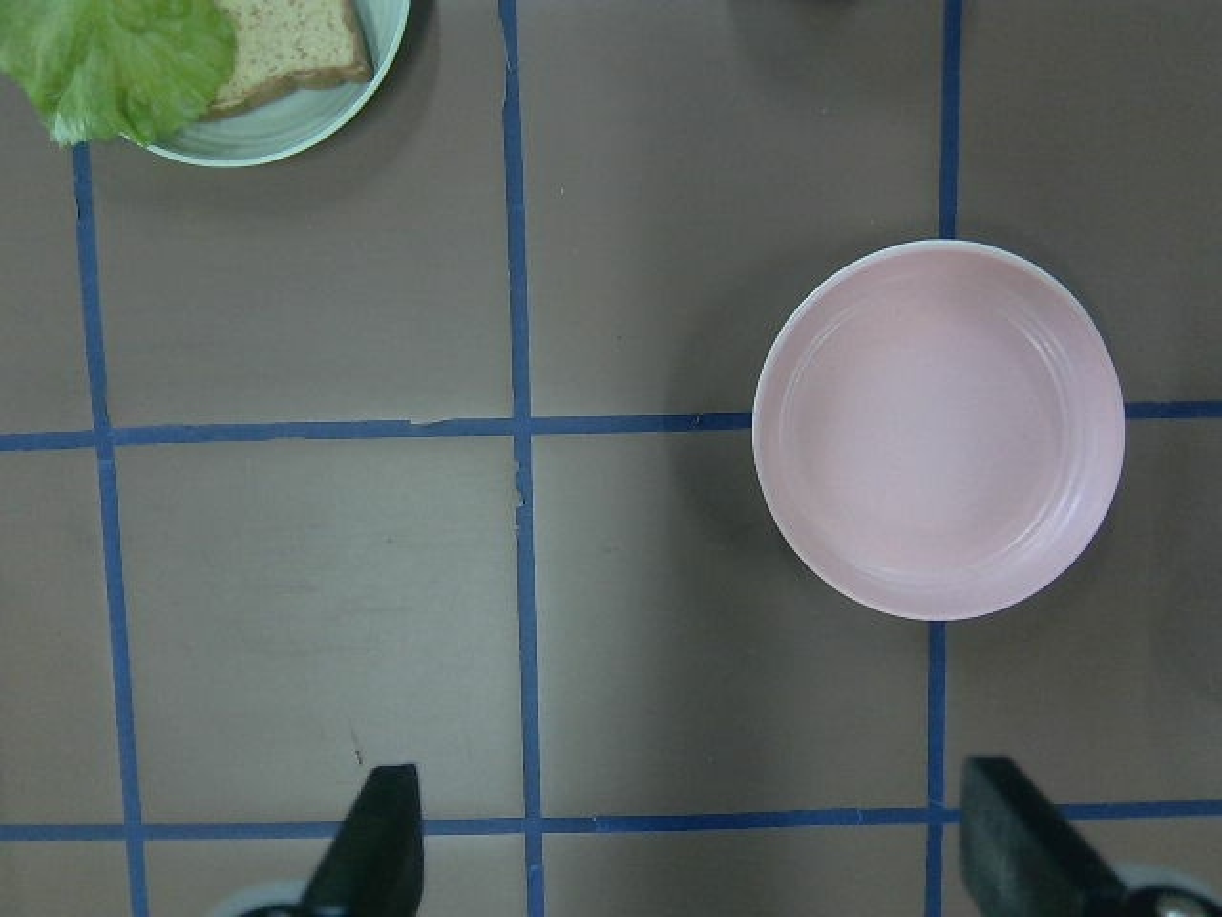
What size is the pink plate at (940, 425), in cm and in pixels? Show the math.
Real size ≈ 21.0 cm
Edges: (856, 264), (1022, 598)
Apparent size = sqrt((1022 - 856)^2 + (598 - 264)^2) = 373 px
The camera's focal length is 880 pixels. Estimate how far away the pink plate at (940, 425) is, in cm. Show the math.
Distance from the camera = focal length * real size / apparent size = 880 * 21.0 / 373 = 49.5 cm
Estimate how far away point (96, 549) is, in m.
0.521
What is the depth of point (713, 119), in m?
0.495
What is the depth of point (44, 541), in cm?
52.1
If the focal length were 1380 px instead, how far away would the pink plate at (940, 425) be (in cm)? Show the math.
Distance from the camera = focal length * real size / apparent size = 1380 * 21.0 / 373 = 77.7 cm
